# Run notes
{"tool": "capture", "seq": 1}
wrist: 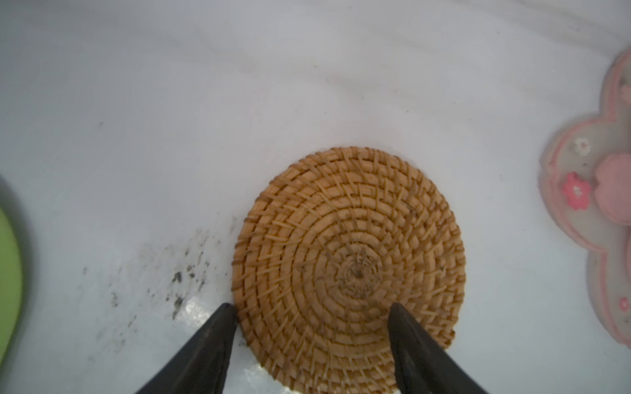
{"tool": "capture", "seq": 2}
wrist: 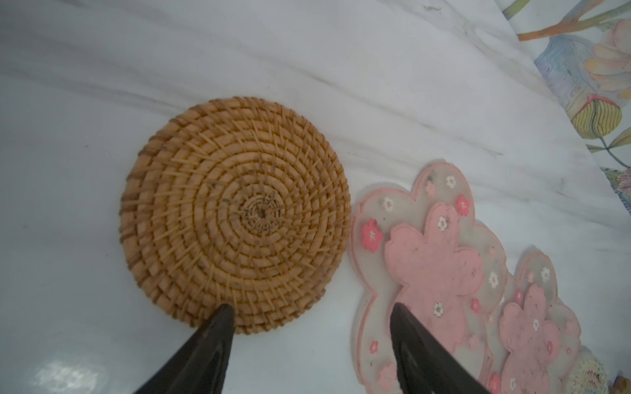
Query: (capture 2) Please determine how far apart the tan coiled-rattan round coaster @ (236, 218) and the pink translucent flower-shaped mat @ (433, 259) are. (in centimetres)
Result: I'd say 13.8cm.
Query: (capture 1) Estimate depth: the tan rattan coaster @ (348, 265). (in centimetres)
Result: Estimated at 10.0cm.
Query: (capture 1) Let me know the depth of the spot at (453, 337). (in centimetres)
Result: About 10.6cm.
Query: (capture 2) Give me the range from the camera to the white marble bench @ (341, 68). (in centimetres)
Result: The camera is 14.0cm from the white marble bench @ (341, 68).
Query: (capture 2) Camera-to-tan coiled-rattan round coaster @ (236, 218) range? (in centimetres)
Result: Around 10.5cm.
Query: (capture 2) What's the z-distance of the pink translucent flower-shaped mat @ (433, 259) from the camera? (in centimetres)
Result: 15.9cm.
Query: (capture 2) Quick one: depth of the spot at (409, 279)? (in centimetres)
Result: Somewhere near 14.9cm.
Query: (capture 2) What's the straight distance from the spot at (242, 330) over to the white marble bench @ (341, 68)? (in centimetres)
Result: Just about 14.7cm.
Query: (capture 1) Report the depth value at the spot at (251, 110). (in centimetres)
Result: Somewhere near 10.1cm.
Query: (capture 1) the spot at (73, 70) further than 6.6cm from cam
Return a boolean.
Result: True
